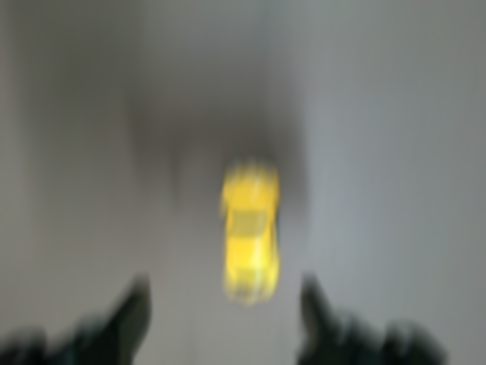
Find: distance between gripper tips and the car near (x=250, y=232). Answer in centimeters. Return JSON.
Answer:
{"answer_cm": 6.4}
